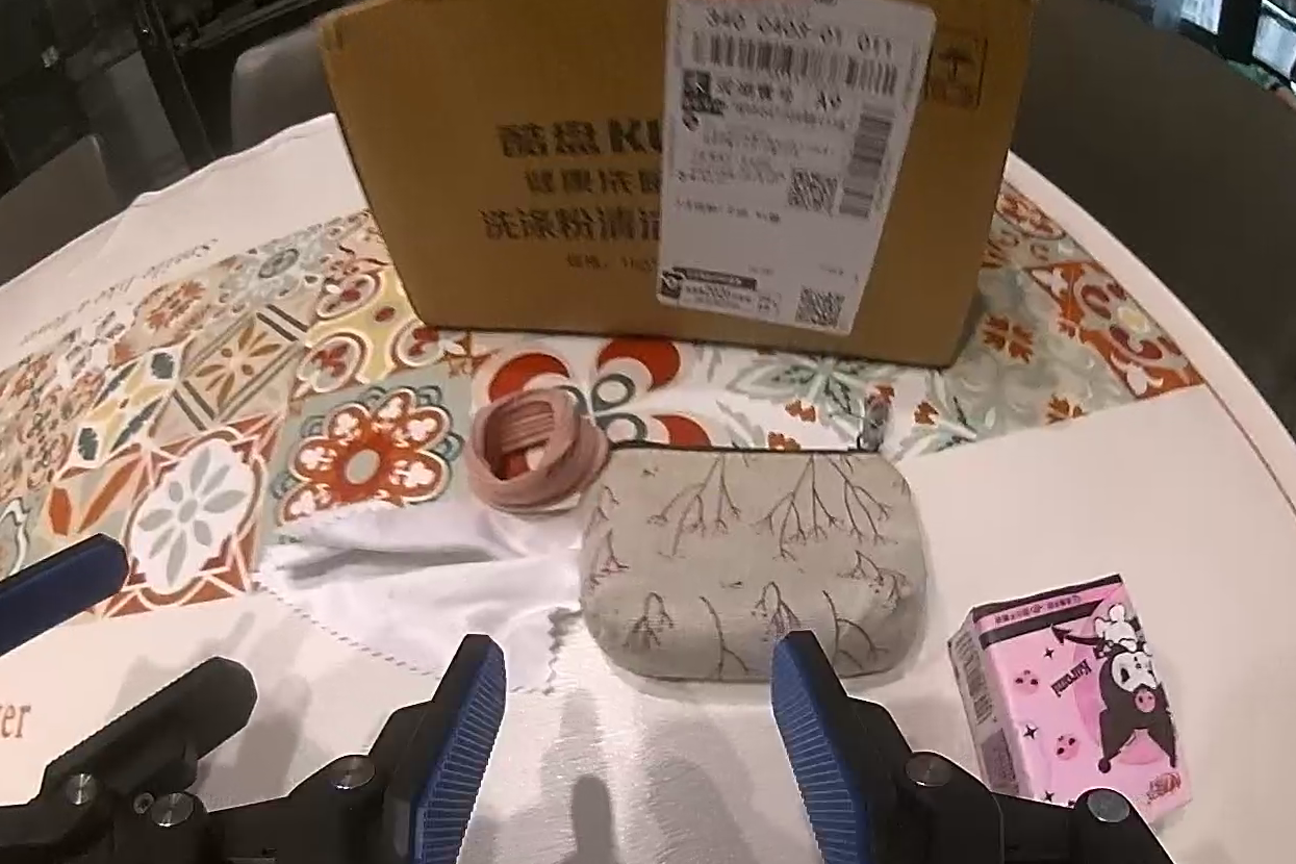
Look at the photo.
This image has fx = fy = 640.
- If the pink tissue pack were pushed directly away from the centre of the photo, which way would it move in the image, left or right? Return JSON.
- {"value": "right"}
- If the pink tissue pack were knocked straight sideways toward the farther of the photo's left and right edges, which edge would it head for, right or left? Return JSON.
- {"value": "left"}
